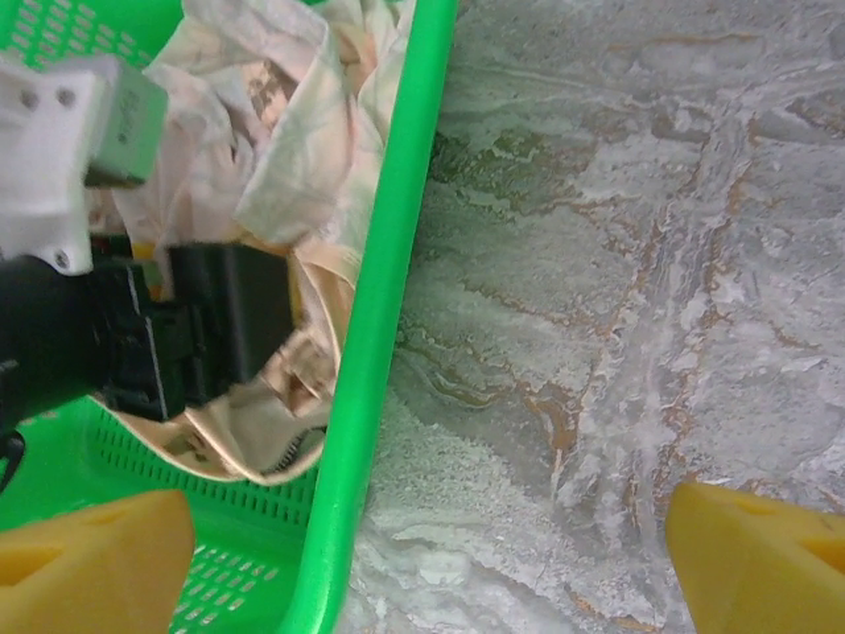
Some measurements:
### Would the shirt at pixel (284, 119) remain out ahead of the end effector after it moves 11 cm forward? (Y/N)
Y.

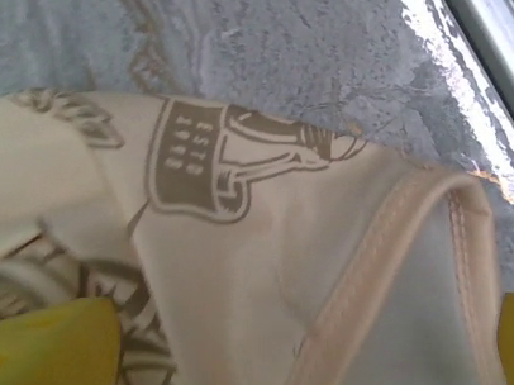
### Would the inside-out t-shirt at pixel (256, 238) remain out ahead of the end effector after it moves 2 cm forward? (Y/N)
Y.

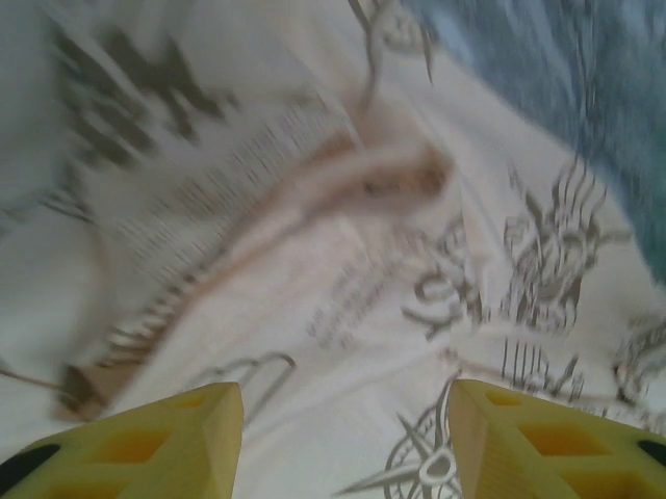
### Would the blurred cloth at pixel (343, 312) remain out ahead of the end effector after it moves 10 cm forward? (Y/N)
N.

